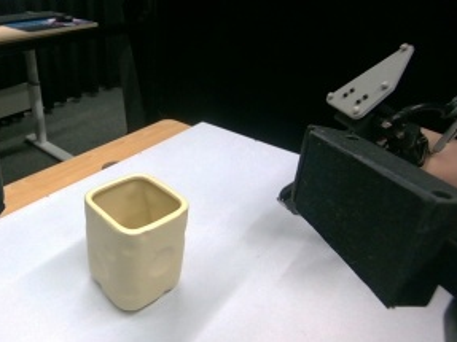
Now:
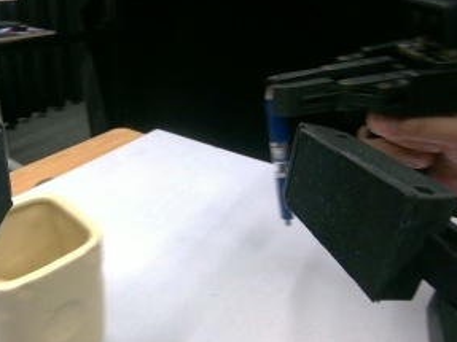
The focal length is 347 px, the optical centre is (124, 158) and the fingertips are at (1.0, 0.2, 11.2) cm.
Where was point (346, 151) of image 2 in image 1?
[358, 155]
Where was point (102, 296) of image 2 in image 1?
[183, 248]
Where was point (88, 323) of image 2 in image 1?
[174, 265]
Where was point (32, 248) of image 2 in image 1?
[127, 213]
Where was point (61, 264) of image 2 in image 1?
[166, 221]
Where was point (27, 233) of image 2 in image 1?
[125, 201]
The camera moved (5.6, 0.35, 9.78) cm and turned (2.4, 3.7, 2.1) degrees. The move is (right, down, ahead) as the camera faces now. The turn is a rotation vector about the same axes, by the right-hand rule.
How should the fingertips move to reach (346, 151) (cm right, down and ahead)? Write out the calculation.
Same point in image 1: (358, 155)
Lens distortion: small, but the shift is too small to rely on once the turn is undone
Depth by eye ≈ 8.3 cm
Right of the camera = (x - centre x) * depth / focal length = (346 - 124) * 8.3 / 347 = 5.3 cm
Down from the camera = (y - centre y) * depth / focal length = (151 - 158) * 8.3 / 347 = -0.2 cm
From the fingertips = (right, down, depth) - fingertips = (5.3, -0.2, 8.3) - (1.0, 0.2, 11.2) = (4.3, -0.4, -2.9) cm
Would the fingertips close on that exact spot? maybe
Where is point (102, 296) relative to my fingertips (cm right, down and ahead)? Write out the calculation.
Same point in image 1: (183, 248)
Lens distortion: small
With the camera's turn undone = (183, 248) rotated by (-2.4, -3.7, -2.1) degrees = (164, 261)
Disparity in x = 164 - 102 = 62 px
Pixels from centre = 164 - 124 = 40 px
Depth = (focal length * move right - pixels from centre * move ahead) / disparity = (347 * 5.6 - 40 * 9.78) / 62 = (1943.2 - 391.2) / 62 = 1552 / 62 = 25.0 cm
Right of the camera = (x - centre x) * depth / focal length = (102 - 124) * 25.0 / 347 = -1.6 cm
Down from the camera = (y - centre y) * depth / focal length = (296 - 158) * 25.0 / 347 = 9.9 cm
From the fingertips = (right, down, depth) - fingertips = (-1.6, 9.9, 25.0) - (1.0, 0.2, 11.2) = (-2.6, 9.7, 13.8) cm
Would the fingertips close on that exact spot? no
